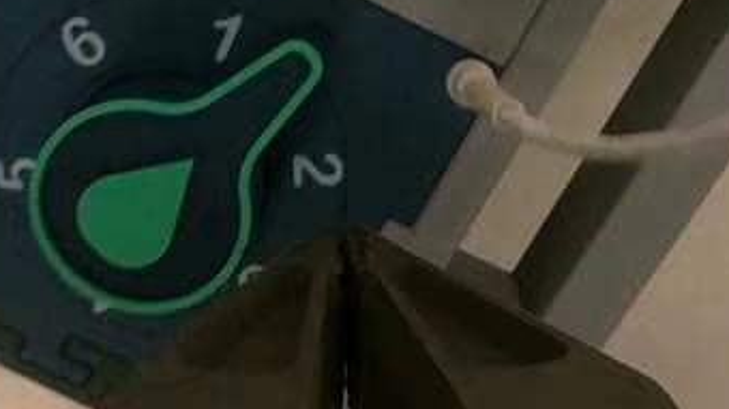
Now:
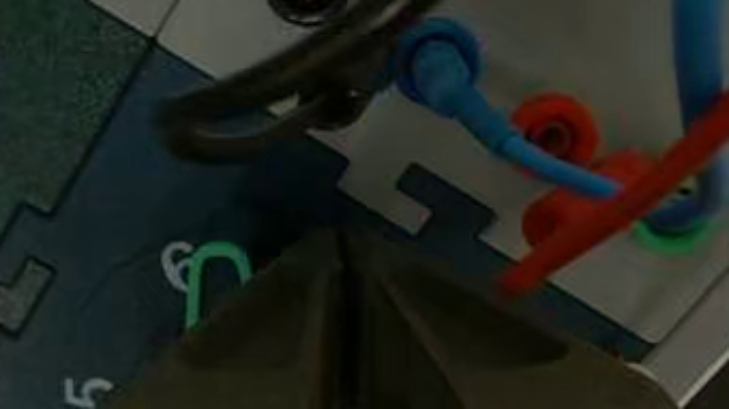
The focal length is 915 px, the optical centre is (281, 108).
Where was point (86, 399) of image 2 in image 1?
[16, 180]
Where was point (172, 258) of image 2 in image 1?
[71, 34]
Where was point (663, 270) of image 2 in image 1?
out of view
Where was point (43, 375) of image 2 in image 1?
out of view
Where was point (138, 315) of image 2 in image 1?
[50, 93]
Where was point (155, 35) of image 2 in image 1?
out of view
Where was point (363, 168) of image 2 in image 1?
out of view
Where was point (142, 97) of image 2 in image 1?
out of view
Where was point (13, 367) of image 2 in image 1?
out of view
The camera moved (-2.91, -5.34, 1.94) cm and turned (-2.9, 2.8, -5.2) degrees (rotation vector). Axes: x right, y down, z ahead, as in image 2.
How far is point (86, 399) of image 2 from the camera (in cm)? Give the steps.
Match in image 1: (16, 180)
Lens distortion: small
Without the rotation = (16, 180) rotated by (2.9, -2.8, 5.2) degrees = (-36, 108)
Disparity in y = 108 - 399 = -291 px
Pixels from centre = 108 - 108 = 0 px
Depth = (focal length × move down - pixels from centre × move ahead) / disparity = (915 × (-5.34) - 0 × 1.94) / (-291) = (-4886.1 - 0) / (-291) = -4886.1 / (-291) = 16.8 cm
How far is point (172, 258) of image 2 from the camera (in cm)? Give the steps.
Match in image 1: (71, 34)
Lens distortion: small
Without the rotation = (71, 34) rotated by (2.9, -2.8, 5.2) degrees = (32, -35)
Disparity in y = -35 - 258 = -293 px
Pixels from centre = -35 - 108 = -143 px
Depth = (focal length × move down - pixels from centre × move ahead) / disparity = (915 × (-5.34) - (-143) × 1.94) / (-293) = (-4886.1 - (-277.42)) / (-293) = -4608.68 / (-293) = 15.7 cm
